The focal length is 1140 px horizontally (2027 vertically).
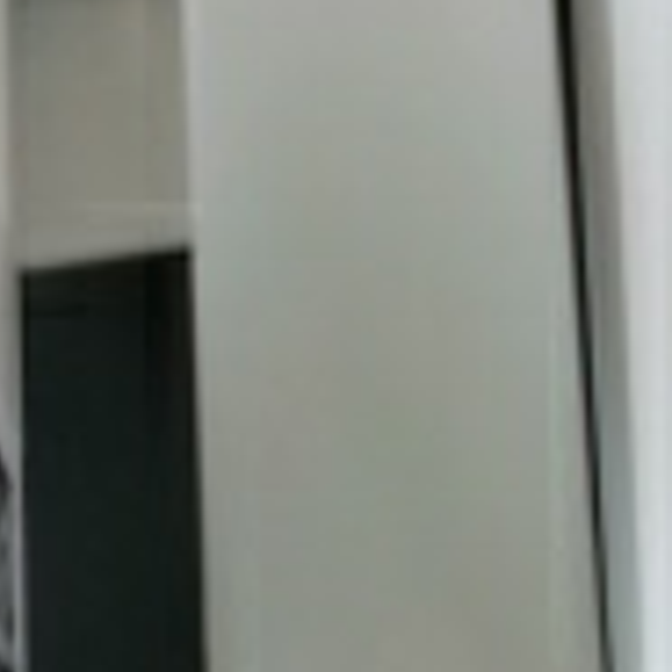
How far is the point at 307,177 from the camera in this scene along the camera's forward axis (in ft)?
0.33

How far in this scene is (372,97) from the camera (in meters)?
0.10

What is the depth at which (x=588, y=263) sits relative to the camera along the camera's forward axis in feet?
0.66

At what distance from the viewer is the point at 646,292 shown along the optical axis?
0.606ft

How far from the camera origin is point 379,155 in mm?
101

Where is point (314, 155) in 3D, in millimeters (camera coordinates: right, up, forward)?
(-2, 9, 101)

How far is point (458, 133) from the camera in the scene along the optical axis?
3.97 inches

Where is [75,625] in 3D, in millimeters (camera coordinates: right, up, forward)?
(-51, -32, 223)

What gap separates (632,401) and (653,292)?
0.01 metres

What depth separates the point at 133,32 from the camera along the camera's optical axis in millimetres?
195

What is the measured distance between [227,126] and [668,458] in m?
0.11

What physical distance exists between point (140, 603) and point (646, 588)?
3.78 inches

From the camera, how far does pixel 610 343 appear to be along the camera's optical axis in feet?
0.64

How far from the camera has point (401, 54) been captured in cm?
10.2

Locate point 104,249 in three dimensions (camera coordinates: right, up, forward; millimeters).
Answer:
(-39, 8, 195)
